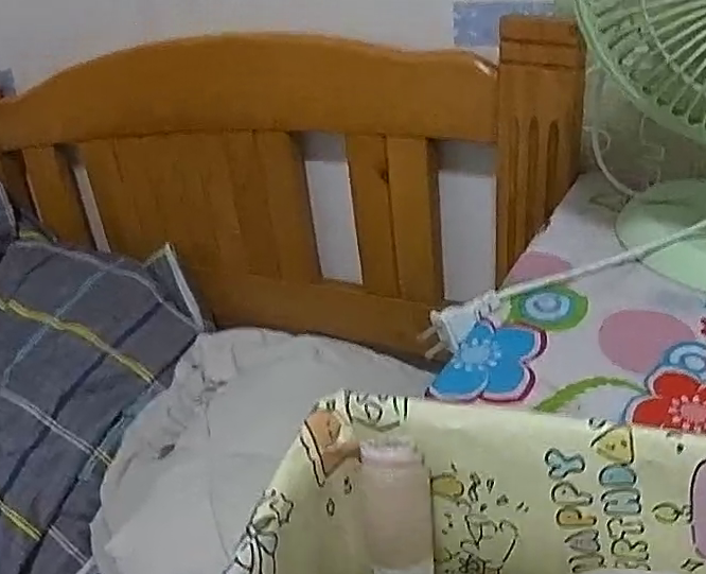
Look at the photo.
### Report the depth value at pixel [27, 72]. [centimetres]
90.6 cm

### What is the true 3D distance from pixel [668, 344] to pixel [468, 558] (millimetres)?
213 mm

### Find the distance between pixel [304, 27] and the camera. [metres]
0.652 m

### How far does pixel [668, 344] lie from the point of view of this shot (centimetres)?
34.8 cm

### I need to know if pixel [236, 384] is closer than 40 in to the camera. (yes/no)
yes

